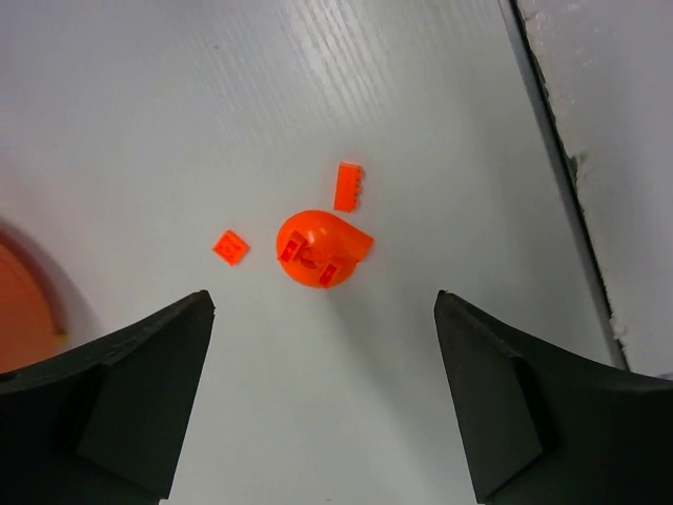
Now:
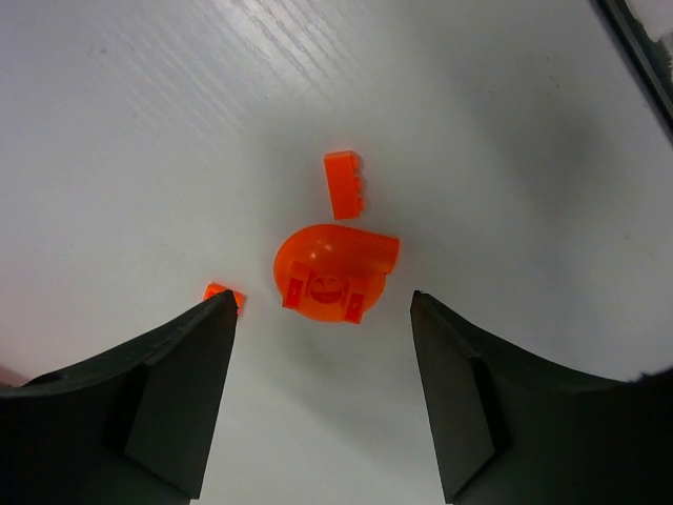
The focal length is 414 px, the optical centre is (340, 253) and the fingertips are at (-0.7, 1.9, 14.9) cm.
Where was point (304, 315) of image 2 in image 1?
[290, 271]
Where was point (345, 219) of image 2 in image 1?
[340, 211]
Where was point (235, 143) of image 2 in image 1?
[282, 136]
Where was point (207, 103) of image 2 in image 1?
[273, 103]
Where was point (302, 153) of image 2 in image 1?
[325, 157]
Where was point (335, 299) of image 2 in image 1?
[315, 267]
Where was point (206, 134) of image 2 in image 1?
[265, 123]
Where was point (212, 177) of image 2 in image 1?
[258, 154]
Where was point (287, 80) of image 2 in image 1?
[331, 105]
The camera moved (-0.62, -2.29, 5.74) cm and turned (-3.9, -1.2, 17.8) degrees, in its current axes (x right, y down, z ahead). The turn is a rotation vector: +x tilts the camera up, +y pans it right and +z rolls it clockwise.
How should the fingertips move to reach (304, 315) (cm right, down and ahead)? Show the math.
Same point in image 1: (290, 271)
Lens distortion: small
With the camera's turn undone = (290, 271) rotated by (3.9, 1.2, -17.8) degrees = (302, 256)
Parallax in y = 256 - 315 = -59 px
Pixels from centre = 256 - 253 = 3 px
Depth = (focal length × move down - pixels from centre × move ahead) / parallax = (414 × (-2.29) - 3 × 5.74) / (-59) = (-948.06 - 17.22) / (-59) = -965.28 / (-59) = 16.4 cm
Right of the camera = (x - centre x) × depth / focal length = (304 - 340) × 16.4 / 414 = -1.4 cm
Down from the camera = (y - centre y) × depth / focal length = (315 - 253) × 16.4 / 414 = 2.5 cm
Offset = (right, down, depth) - fingertips = (-1.4, 2.5, 16.4) - (-0.7, 1.9, 14.9) = (-0.7, 0.6, 1.5) cm
Between the fingers? maybe
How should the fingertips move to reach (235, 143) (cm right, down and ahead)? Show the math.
Same point in image 1: (282, 136)
Lens distortion: small
With the camera's turn undone = (282, 136) rotated by (3.9, 1.2, -17.8) degrees = (252, 128)
Parallax in x = 252 - 235 = 17 px
Pixels from centre = 252 - 340 = -88 px
Depth = (focal length × move right - pixels from centre × move ahead) / parallax = (414 × (-0.62) - (-88) × 5.74) / 17 = (-256.68 - (-505.12)) / 17 = 248.44 / 17 = 14.6 cm
Right of the camera = (x - centre x) × depth / focal length = (235 - 340) × 14.6 / 414 = -3.7 cm
Down from the camera = (y - centre y) × depth / focal length = (143 - 253) × 14.6 / 414 = -3.9 cm
Offset = (right, down, depth) - fingertips = (-3.7, -3.9, 14.6) - (-0.7, 1.9, 14.9) = (-3.0, -5.8, -0.3) cm
Between the fingers? no
